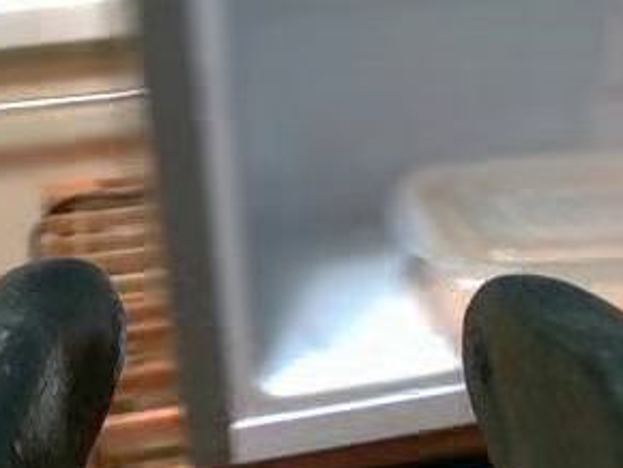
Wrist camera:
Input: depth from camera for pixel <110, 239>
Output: ~63.7 cm
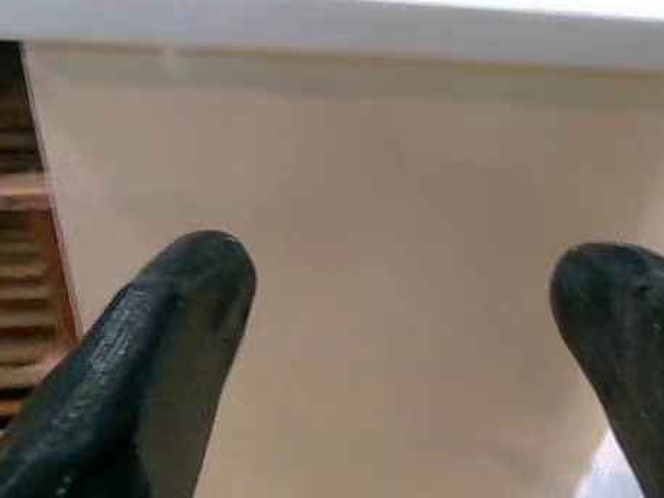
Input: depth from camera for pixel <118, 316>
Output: ~7.1 cm
